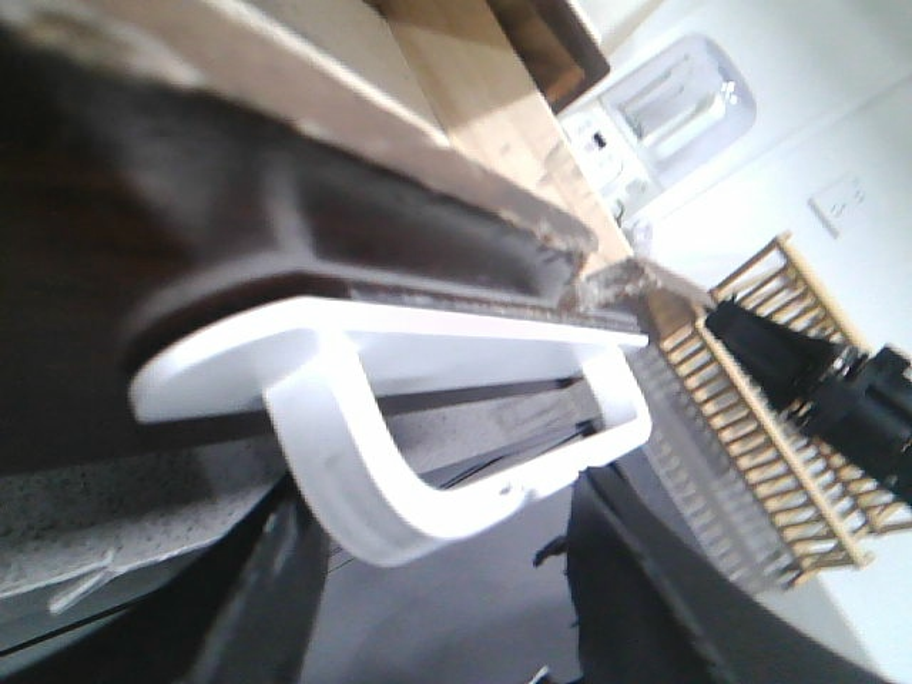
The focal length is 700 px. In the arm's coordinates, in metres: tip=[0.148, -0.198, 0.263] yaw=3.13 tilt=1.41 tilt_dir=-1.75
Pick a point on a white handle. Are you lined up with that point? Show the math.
White handle: at (365, 495)
Going straight down, the gripper lands at: (454, 513)
Offset right in the image ~ -0.025 m
Offset up in the image ~ -0.016 m (measured in the arm's xy plane; from this camera angle, the point appears above the landing spot)
Image right, in the arm's axes = (cos(yaw), sin(yaw)) = (cos(3.13), sin(3.13)) = (-1.000, 0.012)
Image up, in the arm's axes = (-sin(yaw), cos(yaw)) = (-0.012, -1.000)
Move = offset right * image right + offset up * image up = -0.025 * (-1.000, 0.012) + (-0.016) * (-0.012, -1.000) = (0.025, 0.016) m
Target = tip + move = (0.148, -0.198) + (0.025, 0.016) = (0.173, -0.182) m
Length of the move = sqrt(0.025**2 + 0.016**2) = 0.030 m
Lined up (within 0.02 m)? 0.030 >= 0.02, so no
